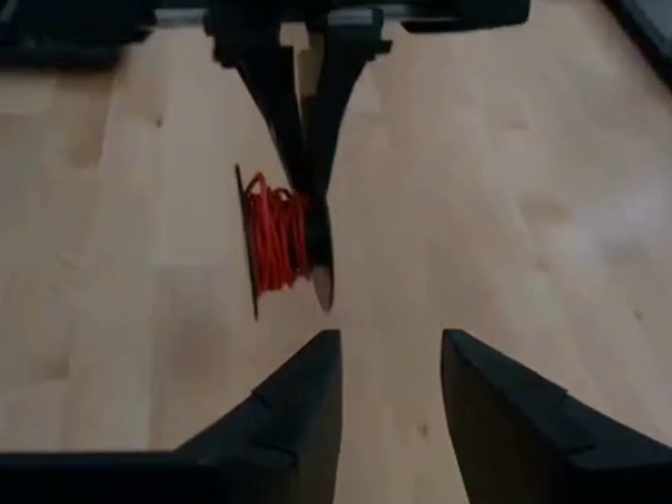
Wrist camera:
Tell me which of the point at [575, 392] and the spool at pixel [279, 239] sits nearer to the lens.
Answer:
The spool at pixel [279, 239]
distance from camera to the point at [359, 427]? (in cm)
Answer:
27.1 cm
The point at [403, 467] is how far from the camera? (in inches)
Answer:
10.3 in
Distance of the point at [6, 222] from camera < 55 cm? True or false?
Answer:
True
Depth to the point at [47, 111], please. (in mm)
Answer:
379 mm
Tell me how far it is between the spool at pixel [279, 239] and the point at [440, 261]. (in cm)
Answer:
16.2 cm
